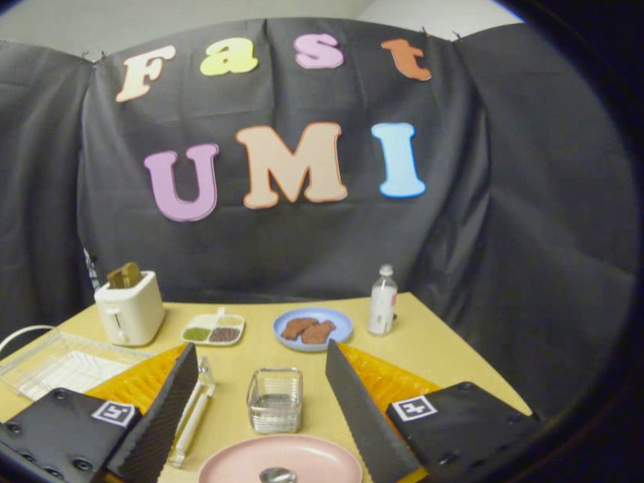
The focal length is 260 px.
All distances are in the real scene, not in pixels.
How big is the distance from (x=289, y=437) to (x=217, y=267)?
2.417 feet

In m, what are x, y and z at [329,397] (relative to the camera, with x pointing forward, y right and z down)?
(0.399, 0.033, 0.322)

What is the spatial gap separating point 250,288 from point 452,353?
71.6 centimetres

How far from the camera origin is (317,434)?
307 mm

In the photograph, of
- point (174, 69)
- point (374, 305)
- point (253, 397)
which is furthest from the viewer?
point (174, 69)

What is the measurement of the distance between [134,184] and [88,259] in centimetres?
48.1

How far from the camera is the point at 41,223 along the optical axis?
59.3 centimetres

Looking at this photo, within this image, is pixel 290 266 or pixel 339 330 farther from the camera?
pixel 290 266

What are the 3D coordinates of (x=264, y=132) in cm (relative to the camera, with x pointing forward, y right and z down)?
(80.7, -17.8, -42.7)

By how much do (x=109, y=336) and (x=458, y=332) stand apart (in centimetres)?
128.8

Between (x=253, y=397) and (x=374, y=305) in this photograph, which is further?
(x=374, y=305)

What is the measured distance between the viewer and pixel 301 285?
0.923m

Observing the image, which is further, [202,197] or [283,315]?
[202,197]

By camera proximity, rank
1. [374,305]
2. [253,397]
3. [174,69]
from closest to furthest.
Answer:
[253,397]
[374,305]
[174,69]

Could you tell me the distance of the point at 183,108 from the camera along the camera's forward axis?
0.754m

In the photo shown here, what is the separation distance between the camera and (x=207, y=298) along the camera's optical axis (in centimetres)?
91.1

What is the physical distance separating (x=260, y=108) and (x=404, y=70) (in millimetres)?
621

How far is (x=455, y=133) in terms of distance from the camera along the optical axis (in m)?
0.835

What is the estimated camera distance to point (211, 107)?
2.517 feet

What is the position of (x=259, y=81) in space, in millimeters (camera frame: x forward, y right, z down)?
(764, -185, -673)

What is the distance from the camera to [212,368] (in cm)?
46.6

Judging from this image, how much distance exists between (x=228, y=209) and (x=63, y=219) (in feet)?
2.551

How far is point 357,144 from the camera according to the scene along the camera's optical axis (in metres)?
0.842
